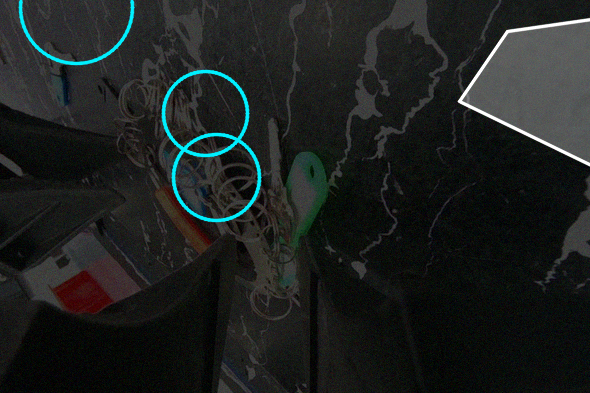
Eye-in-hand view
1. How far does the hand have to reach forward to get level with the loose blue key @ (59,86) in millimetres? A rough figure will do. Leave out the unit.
190
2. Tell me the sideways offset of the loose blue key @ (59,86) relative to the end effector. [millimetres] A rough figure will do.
left: 182
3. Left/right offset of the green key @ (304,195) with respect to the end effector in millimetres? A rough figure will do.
right: 16
